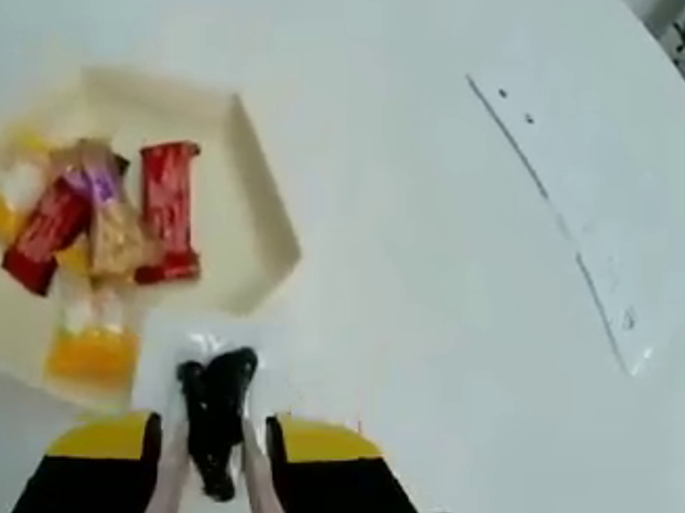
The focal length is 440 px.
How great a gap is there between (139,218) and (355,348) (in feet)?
0.470

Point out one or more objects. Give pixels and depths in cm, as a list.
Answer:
- paper strip (560,189): 36.2 cm
- cream hexagonal tray (260,183): 25.1 cm

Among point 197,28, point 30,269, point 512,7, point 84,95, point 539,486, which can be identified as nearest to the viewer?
point 30,269

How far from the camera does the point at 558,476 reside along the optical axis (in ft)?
0.898

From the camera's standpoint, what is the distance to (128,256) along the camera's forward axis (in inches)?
8.03

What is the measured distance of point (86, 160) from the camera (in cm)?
20.4

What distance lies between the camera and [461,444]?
0.260m

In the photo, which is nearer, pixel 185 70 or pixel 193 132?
pixel 193 132

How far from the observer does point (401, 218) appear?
11.82 inches

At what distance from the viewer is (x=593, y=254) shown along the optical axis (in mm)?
351

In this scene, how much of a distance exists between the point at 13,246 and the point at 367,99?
270 millimetres

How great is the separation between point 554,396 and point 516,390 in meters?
0.040

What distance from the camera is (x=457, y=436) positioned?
0.261 meters

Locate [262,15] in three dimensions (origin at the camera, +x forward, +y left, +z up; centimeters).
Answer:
(33.6, 5.8, 20.5)

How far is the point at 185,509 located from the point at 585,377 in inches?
11.66

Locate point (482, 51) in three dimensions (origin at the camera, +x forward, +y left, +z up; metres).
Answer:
(0.403, -0.154, 0.199)

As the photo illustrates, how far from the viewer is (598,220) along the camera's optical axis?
36.7 cm

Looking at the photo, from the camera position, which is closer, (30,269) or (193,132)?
(30,269)
